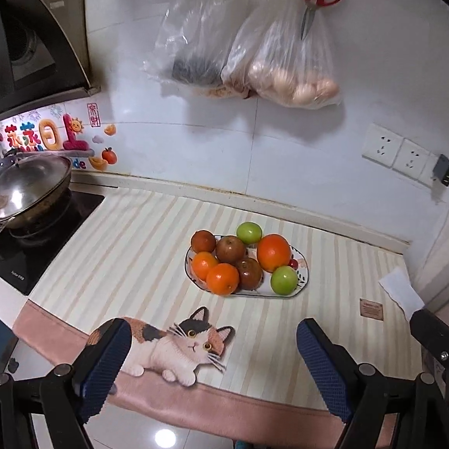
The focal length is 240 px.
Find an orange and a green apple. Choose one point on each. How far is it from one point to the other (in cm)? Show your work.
Orange: at (272, 249), depth ≈ 48.1 cm
Green apple: at (285, 277), depth ≈ 44.9 cm
Gap in the image plane ≈ 5.9 cm
Depth gap = 48.1 - 44.9 = 3.2 cm
Straight-line distance = √(gap in the image plane² + depth gap²) = √(5.9² + 3.2²) = 6.7 cm
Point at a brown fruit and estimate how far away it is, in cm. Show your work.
Position in the image: (250, 272)
Opposite edges: (246, 257), (253, 289)
Size in the image = √((253 - 246)² + (289 - 257)²) = 33 px
True size ≈ 6.6 cm
Distance from the camera = focal length · true size / size in the image = 240 · 6.6 / 33 = 48.0 cm
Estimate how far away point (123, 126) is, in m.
0.57
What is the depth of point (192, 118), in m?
0.51
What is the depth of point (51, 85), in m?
0.40
